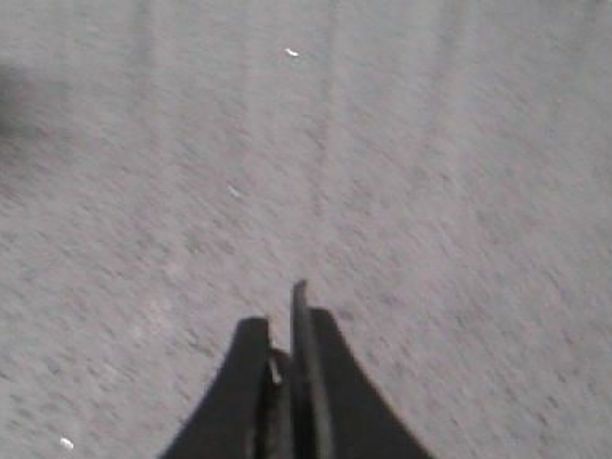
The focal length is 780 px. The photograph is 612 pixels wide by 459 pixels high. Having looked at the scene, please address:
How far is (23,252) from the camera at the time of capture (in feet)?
1.173

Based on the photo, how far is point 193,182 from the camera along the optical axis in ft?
1.360

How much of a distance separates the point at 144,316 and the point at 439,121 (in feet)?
0.806

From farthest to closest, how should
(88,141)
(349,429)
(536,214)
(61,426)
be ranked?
(88,141) → (536,214) → (61,426) → (349,429)

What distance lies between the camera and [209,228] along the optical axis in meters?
0.381

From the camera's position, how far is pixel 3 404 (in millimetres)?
287

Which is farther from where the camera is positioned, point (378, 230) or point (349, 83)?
point (349, 83)

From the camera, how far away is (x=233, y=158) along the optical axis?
438 mm

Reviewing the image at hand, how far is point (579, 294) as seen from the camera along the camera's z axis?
0.357 metres

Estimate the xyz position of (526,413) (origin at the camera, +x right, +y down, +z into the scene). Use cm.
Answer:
(8.0, 6.6, 29.9)

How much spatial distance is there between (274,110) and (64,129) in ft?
0.425

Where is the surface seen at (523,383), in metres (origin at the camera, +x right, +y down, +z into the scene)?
(0.083, 0.058, 0.311)

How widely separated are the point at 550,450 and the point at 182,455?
0.768 feet

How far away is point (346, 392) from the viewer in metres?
0.091

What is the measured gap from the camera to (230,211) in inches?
15.50

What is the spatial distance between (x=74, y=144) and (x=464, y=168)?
8.73 inches

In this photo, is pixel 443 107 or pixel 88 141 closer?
pixel 88 141

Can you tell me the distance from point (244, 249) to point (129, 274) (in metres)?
0.054

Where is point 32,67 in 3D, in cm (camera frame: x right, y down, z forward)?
(-18.8, -11.1, 52.7)

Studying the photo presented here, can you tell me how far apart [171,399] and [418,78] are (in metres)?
0.329

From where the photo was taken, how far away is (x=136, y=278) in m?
0.347

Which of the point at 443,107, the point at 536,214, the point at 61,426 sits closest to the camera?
the point at 61,426
